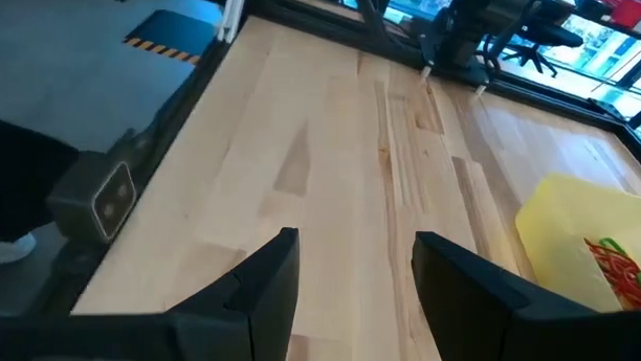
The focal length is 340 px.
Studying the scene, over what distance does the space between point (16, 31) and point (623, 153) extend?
2360mm

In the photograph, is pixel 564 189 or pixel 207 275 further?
pixel 564 189

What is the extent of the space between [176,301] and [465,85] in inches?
22.56

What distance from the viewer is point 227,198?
0.981 ft

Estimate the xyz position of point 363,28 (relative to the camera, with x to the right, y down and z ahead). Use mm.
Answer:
(75, -261, 583)

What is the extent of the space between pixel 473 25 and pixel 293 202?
43.0 cm

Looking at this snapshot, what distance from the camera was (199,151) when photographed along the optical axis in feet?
1.07

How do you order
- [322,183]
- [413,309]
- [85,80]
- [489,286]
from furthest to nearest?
[85,80] → [322,183] → [413,309] → [489,286]

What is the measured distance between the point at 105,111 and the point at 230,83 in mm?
1327

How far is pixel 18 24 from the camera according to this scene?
66.57 inches

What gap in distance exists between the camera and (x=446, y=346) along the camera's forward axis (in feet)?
0.27

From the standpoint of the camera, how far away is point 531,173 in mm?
469

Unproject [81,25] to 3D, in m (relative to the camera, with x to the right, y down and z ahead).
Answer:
(-1.279, -0.829, 1.831)

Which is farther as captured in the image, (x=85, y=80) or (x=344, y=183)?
(x=85, y=80)

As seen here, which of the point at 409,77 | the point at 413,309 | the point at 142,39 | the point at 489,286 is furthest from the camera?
the point at 142,39

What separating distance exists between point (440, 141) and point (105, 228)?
392mm

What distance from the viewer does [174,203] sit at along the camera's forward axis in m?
0.28

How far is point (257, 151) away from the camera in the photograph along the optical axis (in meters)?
0.35

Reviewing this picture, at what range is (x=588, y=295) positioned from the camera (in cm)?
27.1

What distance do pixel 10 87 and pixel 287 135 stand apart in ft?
5.34

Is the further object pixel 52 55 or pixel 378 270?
pixel 52 55

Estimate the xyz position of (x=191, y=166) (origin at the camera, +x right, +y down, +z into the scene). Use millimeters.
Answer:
(-117, -12, 311)

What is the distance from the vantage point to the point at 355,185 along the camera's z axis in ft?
1.16
